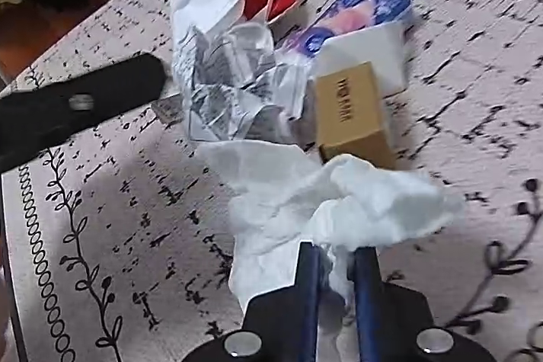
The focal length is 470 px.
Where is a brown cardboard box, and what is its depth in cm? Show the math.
Pixel: (350, 116)
Opposite edges: (317, 130), (383, 115)
Size in pixels = sqrt((383 - 317)^2 + (130 - 115)^2) = 68 px
Physical size ≈ 2.7 cm
Depth = focal length * physical size / size in pixels = 470 * 2.7 / 68 = 18.7 cm
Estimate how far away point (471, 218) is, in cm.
17.1
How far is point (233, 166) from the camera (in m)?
0.146
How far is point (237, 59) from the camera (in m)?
0.216
